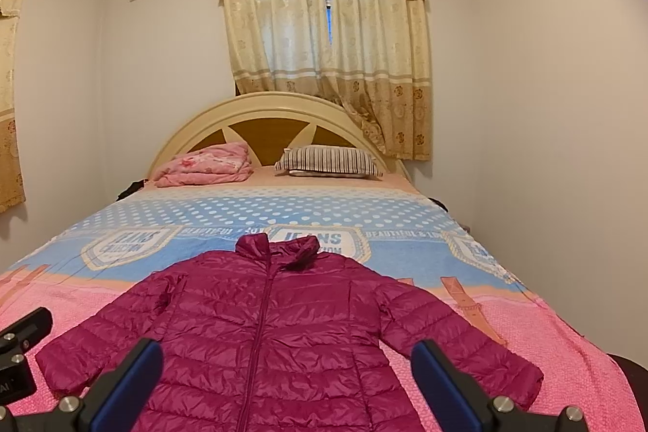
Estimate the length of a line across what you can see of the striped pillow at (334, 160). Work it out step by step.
Actual span ≈ 54.6 cm
Edges: (282, 155), (375, 164)
Span in pixels = √((375 − 282)² + (164 − 155)²) = 93 px
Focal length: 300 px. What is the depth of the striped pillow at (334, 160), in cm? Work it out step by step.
Distance = focal length × actual span ÷ span in pixels = 300 × 54.6 ÷ 93 = 176.1 cm
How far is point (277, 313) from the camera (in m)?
0.486
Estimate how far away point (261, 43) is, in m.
1.664
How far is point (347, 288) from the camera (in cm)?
51.9
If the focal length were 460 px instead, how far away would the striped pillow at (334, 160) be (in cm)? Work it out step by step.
Distance = focal length × actual span ÷ span in pixels = 460 × 54.6 ÷ 93 = 270.1 cm
